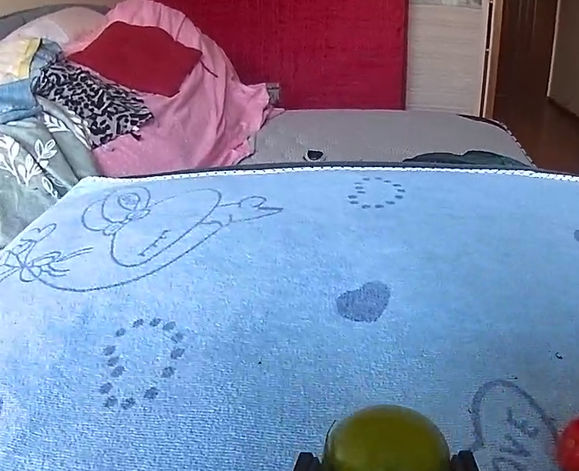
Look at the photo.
Which would the camera see as farther away: the point at <239, 247> or the point at <332, 400>? -> The point at <239, 247>
How far away does the point at <574, 22> sit from the point where this was shot in inches? -> 150.1 inches
Which one is more distant from the lens: the point at <249, 156> or the point at <422, 428>? -> The point at <249, 156>
The point at <348, 143> is it farther from camera than the point at <445, 453>? -> Yes
What is the Euclidean distance between the point at <332, 400> and the point at <422, 428> in inches? -> 3.9 inches
